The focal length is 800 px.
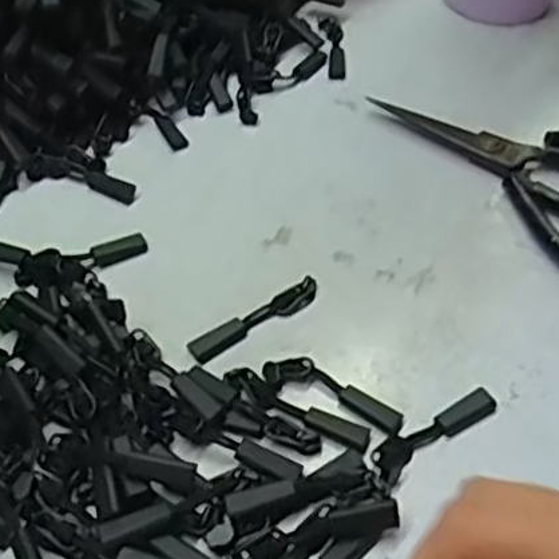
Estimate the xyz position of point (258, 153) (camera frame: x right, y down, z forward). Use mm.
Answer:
(-10, -63, 396)

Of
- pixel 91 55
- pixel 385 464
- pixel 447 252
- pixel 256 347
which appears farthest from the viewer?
pixel 91 55

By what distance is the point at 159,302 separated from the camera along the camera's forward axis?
33.2 cm

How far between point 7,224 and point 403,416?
7.68 inches

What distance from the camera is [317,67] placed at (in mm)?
435

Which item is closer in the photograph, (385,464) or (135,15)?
(385,464)

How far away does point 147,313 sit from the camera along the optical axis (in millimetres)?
327

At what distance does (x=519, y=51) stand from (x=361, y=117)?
11.3 cm

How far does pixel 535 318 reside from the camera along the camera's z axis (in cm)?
32.8

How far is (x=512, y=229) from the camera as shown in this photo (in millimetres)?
357

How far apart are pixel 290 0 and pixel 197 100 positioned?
0.312 ft

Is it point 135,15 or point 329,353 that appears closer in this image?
point 329,353

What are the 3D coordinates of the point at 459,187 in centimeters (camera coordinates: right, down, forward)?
(8.4, -4.3, 37.5)

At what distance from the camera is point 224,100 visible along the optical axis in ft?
1.35

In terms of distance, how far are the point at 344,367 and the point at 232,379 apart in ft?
0.14

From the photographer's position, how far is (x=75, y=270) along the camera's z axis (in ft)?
1.09

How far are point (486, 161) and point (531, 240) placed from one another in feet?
0.15

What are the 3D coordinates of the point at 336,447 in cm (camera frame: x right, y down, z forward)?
(2.0, 6.0, 29.2)

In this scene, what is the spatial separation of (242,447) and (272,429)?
1.3 centimetres

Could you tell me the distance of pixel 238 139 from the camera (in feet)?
1.32

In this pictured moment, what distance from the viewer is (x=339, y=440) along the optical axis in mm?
291

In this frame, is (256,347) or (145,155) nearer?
(256,347)

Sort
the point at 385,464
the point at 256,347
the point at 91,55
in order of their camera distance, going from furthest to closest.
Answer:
the point at 91,55, the point at 256,347, the point at 385,464
